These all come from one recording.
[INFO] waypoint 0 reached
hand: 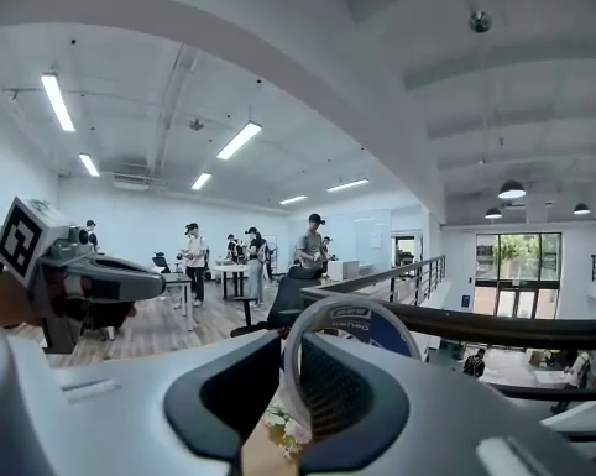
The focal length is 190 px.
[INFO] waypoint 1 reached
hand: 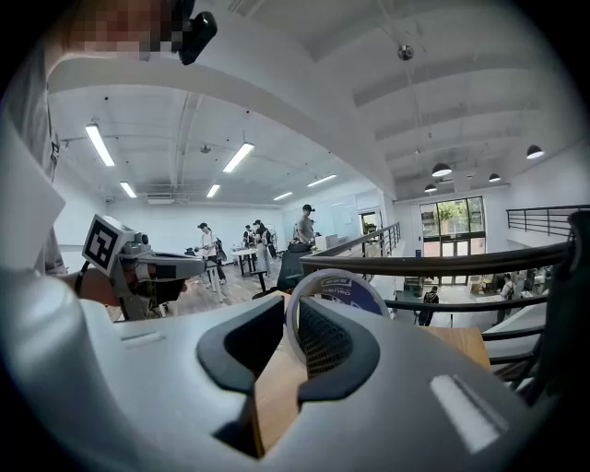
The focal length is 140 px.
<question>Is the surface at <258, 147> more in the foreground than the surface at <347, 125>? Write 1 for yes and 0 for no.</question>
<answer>0</answer>
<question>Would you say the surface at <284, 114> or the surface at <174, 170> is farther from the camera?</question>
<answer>the surface at <174, 170></answer>
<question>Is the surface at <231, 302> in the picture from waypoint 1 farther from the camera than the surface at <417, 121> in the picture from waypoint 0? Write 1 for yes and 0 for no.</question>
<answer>0</answer>
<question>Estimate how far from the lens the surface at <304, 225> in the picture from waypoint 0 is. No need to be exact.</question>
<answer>19 feet</answer>
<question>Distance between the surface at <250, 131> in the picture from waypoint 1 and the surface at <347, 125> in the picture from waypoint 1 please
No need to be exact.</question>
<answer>7 feet</answer>
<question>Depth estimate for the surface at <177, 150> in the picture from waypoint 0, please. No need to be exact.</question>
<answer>13 feet</answer>
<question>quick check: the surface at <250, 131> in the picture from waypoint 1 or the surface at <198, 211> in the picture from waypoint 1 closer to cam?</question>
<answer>the surface at <250, 131> in the picture from waypoint 1</answer>
